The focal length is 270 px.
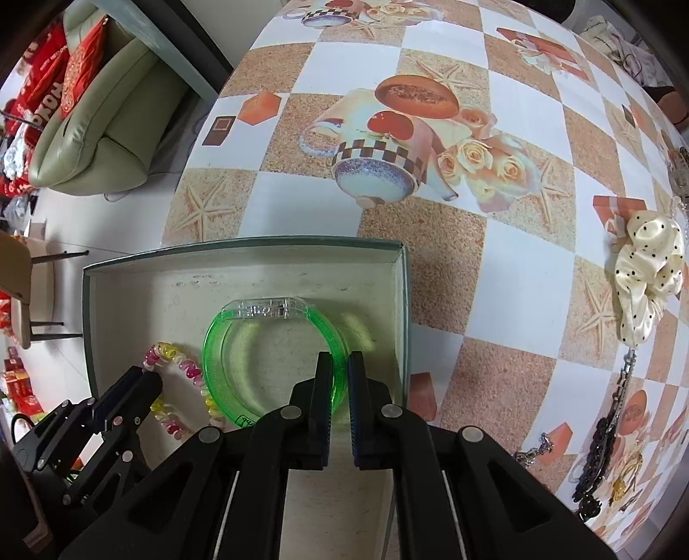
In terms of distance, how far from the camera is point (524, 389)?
118 mm

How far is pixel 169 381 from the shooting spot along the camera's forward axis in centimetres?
14.6

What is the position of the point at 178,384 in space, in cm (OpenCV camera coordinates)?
(-10.5, 6.0, 14.5)

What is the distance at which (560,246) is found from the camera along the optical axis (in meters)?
0.115

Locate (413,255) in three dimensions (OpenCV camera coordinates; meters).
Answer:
(0.038, -0.020, 0.130)

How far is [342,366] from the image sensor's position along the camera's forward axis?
120 mm

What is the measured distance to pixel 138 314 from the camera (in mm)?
154

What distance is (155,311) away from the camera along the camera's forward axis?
15.1cm

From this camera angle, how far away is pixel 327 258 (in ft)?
0.432

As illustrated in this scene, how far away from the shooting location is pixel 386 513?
0.128m

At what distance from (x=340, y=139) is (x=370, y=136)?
0.017 metres

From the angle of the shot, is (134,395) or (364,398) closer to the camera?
(364,398)

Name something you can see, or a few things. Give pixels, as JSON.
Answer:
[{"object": "black bead chain", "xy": [599, 452]}, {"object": "cream dotted scrunchie", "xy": [646, 276]}, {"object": "translucent green bangle", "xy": [221, 335]}, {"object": "bracelet", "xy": [172, 358]}]

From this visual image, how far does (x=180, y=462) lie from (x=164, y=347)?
0.113m

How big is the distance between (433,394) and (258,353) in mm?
97

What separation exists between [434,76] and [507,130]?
62 mm

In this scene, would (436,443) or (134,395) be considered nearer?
(436,443)
